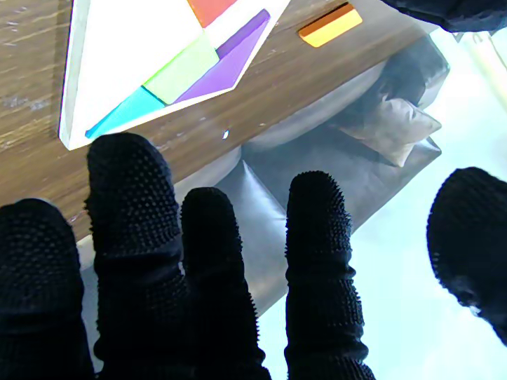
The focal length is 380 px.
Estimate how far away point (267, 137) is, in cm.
66.6
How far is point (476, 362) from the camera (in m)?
0.633
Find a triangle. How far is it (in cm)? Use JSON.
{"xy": [219, 80], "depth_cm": 30.7}
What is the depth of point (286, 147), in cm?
68.7
